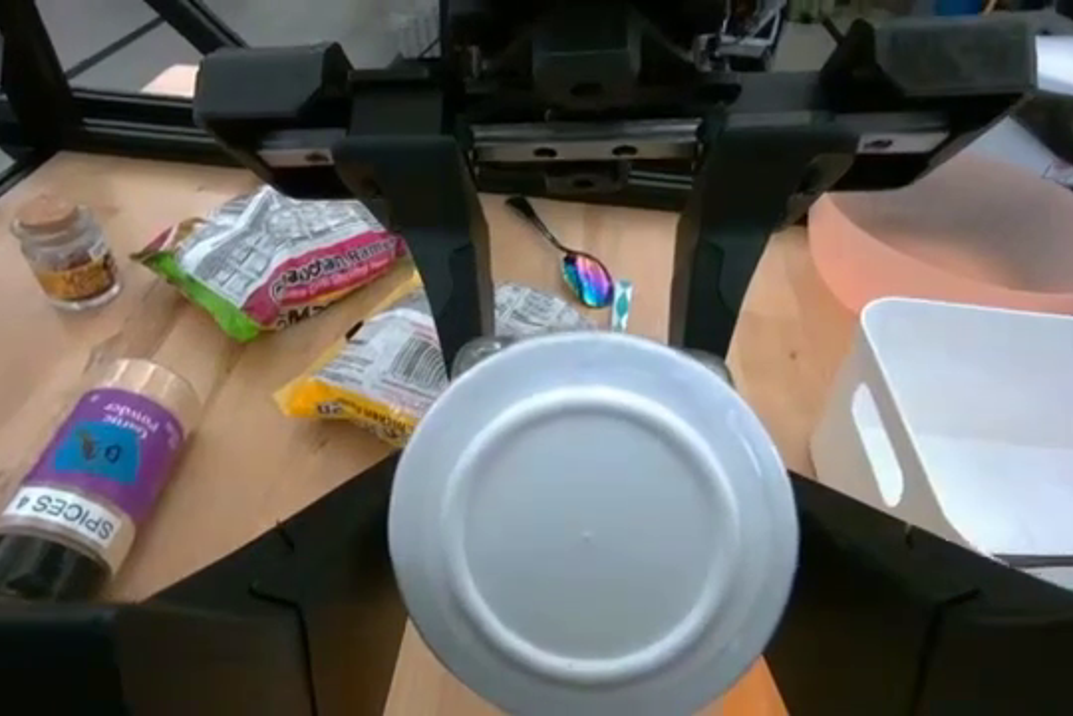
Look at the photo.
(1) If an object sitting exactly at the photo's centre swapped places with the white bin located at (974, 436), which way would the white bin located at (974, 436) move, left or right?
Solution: Left
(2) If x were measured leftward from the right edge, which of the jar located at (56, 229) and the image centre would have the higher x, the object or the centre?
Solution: The object
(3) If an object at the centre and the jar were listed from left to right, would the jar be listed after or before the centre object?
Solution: Before
